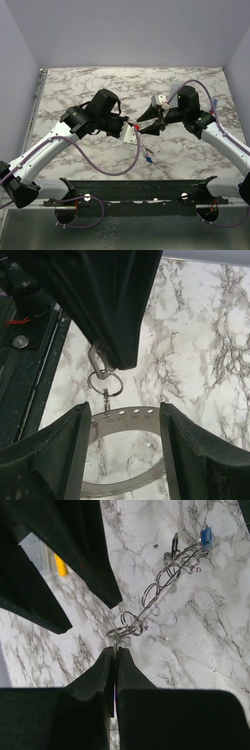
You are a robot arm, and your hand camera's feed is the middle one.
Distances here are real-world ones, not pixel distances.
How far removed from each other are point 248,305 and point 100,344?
20.22 inches

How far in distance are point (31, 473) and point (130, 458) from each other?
31.9 cm

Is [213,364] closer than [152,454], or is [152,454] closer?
[152,454]

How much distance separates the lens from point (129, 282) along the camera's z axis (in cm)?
14.5

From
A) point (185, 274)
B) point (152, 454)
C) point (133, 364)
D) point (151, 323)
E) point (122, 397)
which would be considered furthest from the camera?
point (185, 274)

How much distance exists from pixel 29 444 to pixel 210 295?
0.567 meters

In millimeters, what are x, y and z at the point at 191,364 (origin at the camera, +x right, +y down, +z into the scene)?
(127, -20, 460)

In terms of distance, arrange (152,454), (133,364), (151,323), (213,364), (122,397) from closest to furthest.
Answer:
(133,364)
(152,454)
(122,397)
(213,364)
(151,323)

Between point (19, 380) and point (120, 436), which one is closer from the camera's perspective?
point (120, 436)

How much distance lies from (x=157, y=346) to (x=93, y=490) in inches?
11.06

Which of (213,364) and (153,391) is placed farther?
(213,364)

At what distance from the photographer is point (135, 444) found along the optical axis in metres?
0.381

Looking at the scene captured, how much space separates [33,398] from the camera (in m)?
0.425

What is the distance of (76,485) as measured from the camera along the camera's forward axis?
11.6 centimetres

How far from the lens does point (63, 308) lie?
0.137m

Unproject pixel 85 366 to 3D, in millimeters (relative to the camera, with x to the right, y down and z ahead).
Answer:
(-72, -16, 455)

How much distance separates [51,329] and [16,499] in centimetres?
47.3

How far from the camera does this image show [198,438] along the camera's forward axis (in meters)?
0.088

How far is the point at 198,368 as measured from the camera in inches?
17.92

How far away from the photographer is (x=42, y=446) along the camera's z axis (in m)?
0.084

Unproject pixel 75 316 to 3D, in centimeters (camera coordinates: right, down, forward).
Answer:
(-2.8, -3.2, 13.7)

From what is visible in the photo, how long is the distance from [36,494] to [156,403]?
355mm

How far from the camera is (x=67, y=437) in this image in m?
0.103
